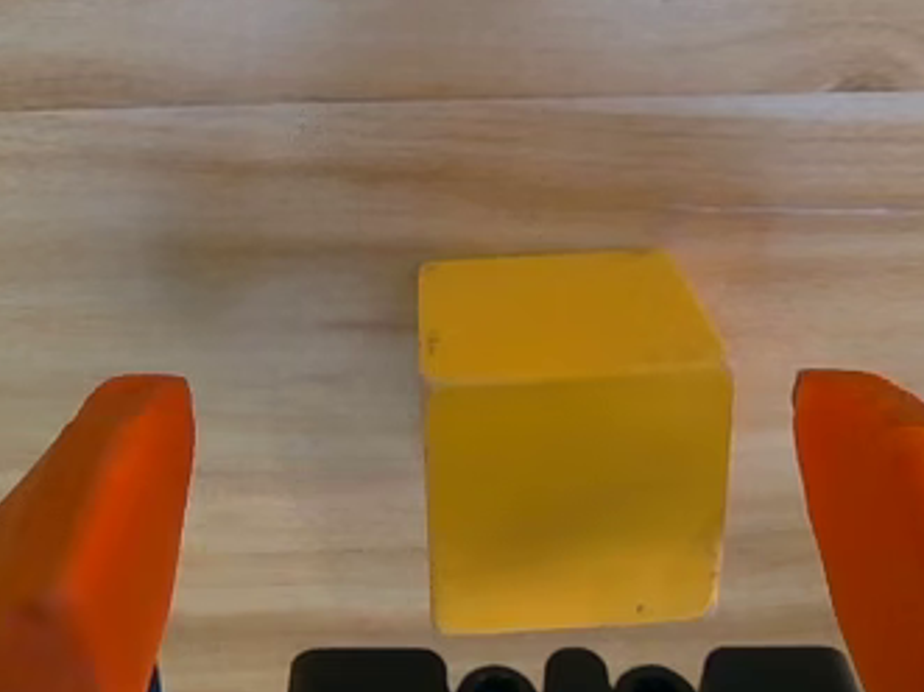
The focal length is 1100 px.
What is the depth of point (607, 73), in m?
0.155
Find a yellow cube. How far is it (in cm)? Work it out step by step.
Location: (568, 436)
Endpoints: (426, 448), (730, 434)
Size in pixels = √((730 - 426)² + (448 - 434)²) = 304 px
Physical size ≈ 3.7 cm
Depth = focal length · physical size / size in pixels = 1100 · 3.7 / 304 = 13.4 cm
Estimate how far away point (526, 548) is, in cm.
13.5
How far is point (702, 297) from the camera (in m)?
0.171
